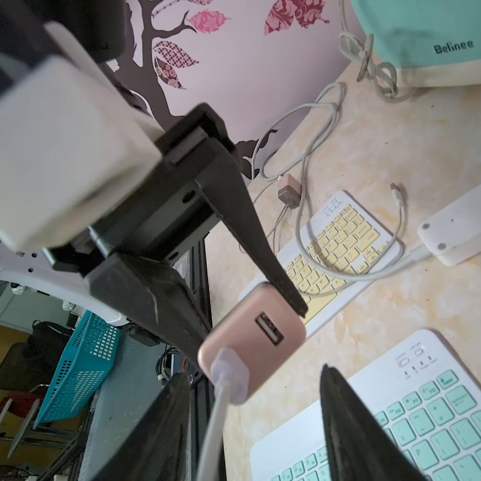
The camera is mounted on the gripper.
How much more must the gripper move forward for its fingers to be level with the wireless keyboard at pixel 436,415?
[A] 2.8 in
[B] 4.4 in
[A] 2.8 in
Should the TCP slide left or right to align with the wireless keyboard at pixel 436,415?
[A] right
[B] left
[A] right
